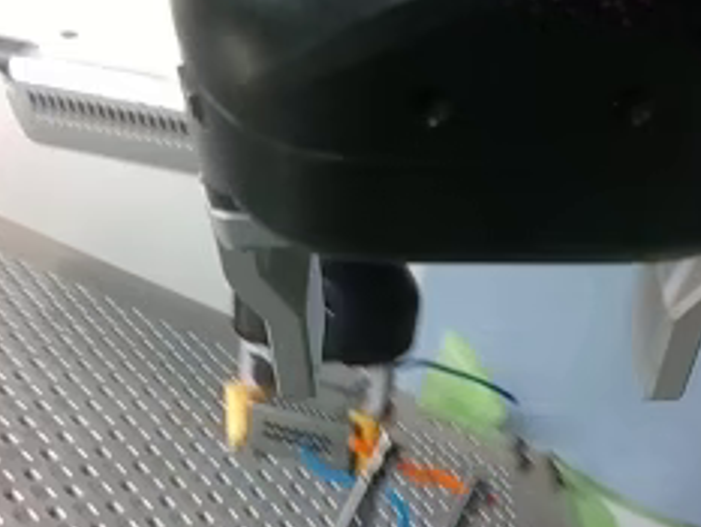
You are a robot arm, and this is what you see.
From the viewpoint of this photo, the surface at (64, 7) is 121.9 cm away.
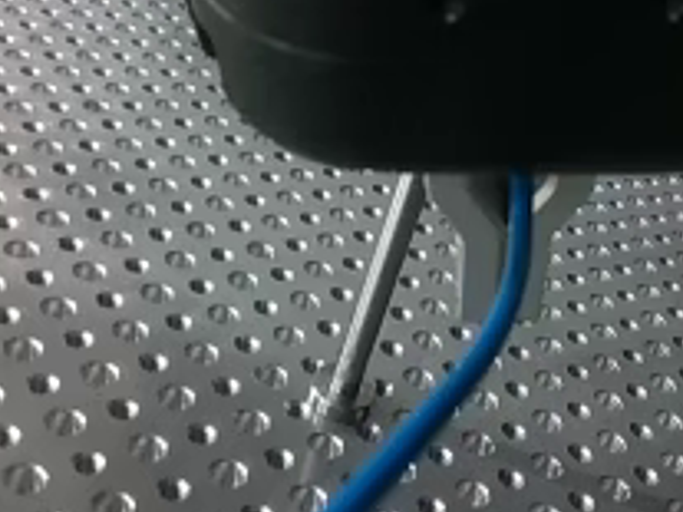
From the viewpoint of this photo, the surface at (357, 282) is 32.7 cm away.
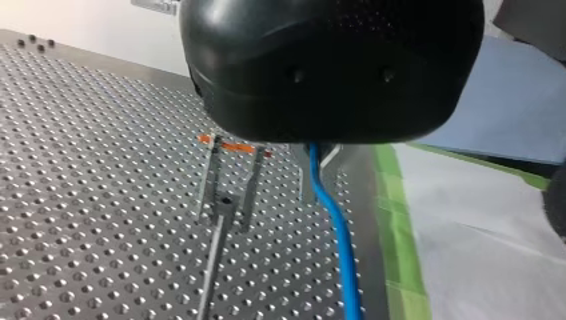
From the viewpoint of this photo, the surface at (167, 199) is 41.5 cm away.
